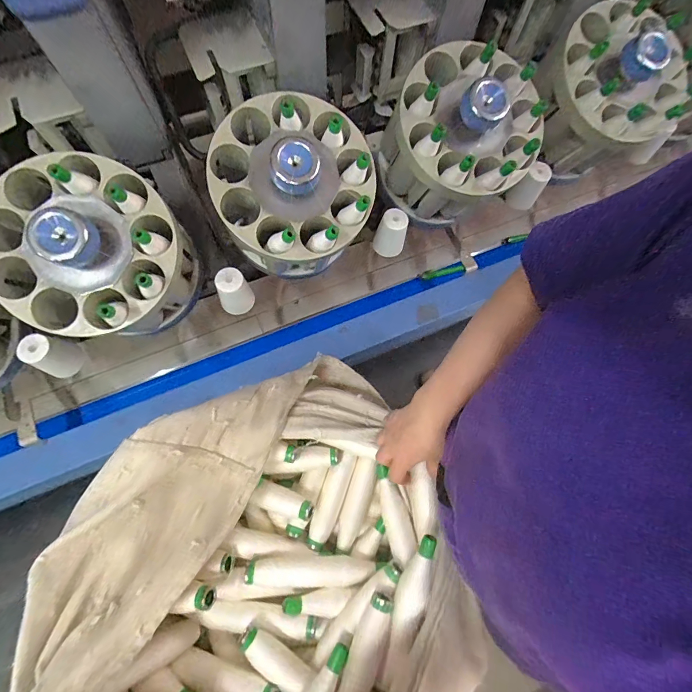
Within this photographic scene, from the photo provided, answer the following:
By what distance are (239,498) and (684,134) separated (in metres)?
1.17

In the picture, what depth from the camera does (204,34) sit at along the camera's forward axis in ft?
2.02

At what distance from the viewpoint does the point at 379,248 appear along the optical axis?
0.72 metres

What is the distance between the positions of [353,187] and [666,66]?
2.039ft

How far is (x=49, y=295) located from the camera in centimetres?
51.7

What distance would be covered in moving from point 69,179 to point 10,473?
0.81m

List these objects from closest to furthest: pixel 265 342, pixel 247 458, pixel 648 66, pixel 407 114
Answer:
1. pixel 247 458
2. pixel 407 114
3. pixel 648 66
4. pixel 265 342

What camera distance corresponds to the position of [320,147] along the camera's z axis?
0.55 m

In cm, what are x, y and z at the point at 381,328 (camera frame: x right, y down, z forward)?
(10.3, -5.0, 104.6)

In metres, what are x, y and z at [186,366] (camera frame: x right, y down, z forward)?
(-0.476, 0.063, 1.089)

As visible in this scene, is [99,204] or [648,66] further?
[648,66]

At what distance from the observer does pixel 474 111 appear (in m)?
0.56

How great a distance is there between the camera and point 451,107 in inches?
22.49

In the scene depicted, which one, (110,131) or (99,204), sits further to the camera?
(110,131)

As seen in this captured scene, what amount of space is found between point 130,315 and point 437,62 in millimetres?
621

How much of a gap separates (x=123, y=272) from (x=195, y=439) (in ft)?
0.84

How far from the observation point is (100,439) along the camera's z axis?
37.06 inches

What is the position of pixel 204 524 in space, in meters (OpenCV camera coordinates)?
(-0.175, 0.221, 0.452)

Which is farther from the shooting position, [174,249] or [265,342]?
[265,342]

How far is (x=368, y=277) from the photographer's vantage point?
3.888 feet

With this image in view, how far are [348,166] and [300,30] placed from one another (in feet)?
0.80

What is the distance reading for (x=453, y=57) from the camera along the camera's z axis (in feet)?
1.95

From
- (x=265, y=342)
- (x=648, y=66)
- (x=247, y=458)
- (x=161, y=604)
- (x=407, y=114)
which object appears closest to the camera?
(x=161, y=604)
